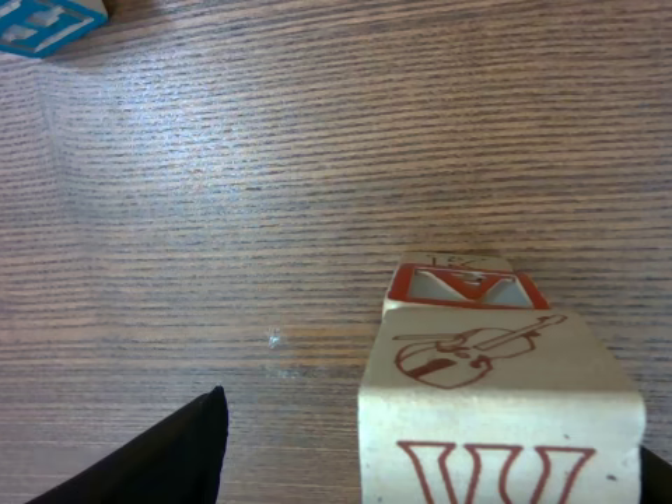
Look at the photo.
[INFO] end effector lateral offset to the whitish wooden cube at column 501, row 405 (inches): right by 0.5
